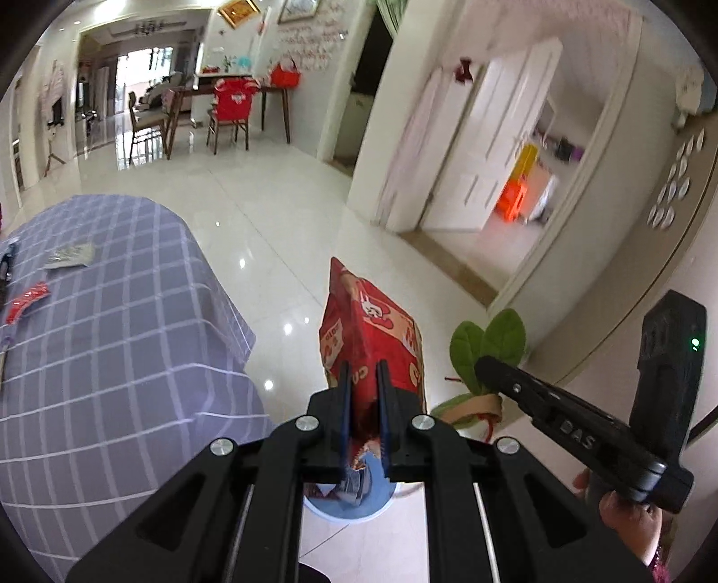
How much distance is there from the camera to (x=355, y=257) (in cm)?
142.6

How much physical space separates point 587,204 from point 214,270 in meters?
1.616

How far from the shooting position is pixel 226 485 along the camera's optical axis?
2.01 inches

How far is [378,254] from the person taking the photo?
1.504 m

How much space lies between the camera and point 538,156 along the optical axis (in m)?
2.208

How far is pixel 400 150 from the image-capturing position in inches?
53.49

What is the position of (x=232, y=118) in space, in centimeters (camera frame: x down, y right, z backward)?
(-165.3, -117.8, -193.1)

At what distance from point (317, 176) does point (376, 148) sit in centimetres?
81.2

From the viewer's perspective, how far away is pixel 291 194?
1.771 meters

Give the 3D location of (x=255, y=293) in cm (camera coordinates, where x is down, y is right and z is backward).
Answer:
(-1.9, -43.8, -108.3)

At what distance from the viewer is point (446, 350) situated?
1.132 m

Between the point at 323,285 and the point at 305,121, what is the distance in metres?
2.116

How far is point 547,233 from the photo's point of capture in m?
0.970

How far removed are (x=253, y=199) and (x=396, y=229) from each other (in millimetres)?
955

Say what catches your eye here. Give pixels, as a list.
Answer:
- blue bin (361,509)
- checkered table (112,341)

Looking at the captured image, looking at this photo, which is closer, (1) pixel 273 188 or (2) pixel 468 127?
(2) pixel 468 127

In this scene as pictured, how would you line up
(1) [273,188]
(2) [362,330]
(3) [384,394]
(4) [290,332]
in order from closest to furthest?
(3) [384,394] → (2) [362,330] → (4) [290,332] → (1) [273,188]

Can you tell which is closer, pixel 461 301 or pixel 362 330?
pixel 362 330
